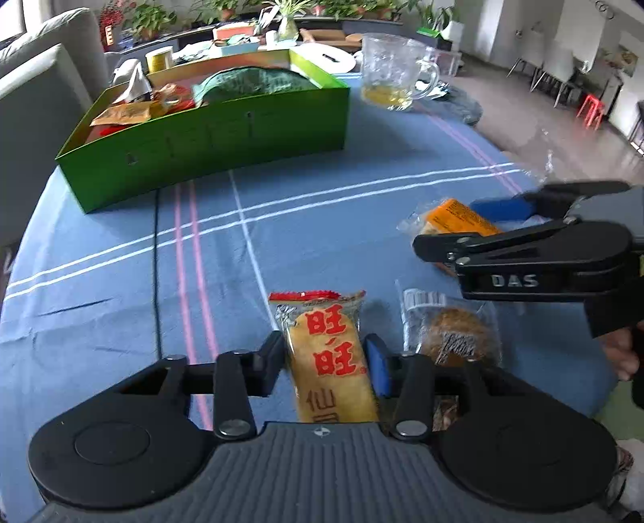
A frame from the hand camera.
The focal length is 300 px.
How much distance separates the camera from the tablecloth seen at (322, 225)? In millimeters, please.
221 mm
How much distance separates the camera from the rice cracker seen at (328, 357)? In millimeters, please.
128 mm
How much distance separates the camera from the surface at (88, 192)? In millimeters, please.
209 mm
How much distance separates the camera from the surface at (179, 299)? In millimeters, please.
177 mm
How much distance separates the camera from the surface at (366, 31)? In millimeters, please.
2026 mm
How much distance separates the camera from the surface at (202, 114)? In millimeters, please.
207 mm
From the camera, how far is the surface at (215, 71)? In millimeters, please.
332 mm
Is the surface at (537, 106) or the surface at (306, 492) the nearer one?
the surface at (306, 492)
